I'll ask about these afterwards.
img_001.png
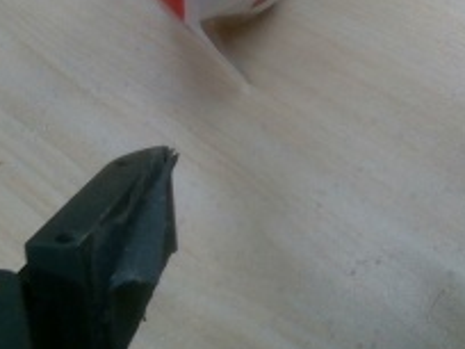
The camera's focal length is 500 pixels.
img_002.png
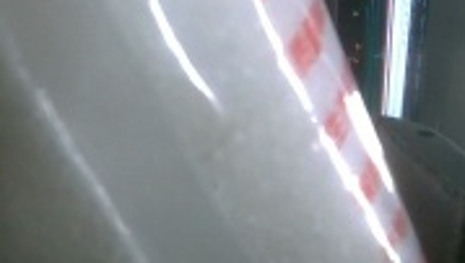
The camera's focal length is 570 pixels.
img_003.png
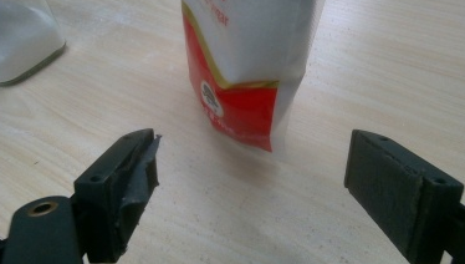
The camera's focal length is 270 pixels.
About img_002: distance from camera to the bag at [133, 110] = 0.051 metres
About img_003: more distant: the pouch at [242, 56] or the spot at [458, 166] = the spot at [458, 166]
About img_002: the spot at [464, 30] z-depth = 2.522 metres
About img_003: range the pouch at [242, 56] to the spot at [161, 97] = 0.110 metres
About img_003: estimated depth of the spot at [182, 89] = 0.211 metres
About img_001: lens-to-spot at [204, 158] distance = 0.152 metres
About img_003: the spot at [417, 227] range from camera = 0.072 metres
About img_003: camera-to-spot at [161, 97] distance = 0.205 metres
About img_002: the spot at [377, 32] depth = 2.372 metres
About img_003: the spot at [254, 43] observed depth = 0.106 metres
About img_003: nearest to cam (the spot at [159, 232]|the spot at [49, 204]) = the spot at [49, 204]
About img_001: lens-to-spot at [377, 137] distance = 0.147 metres
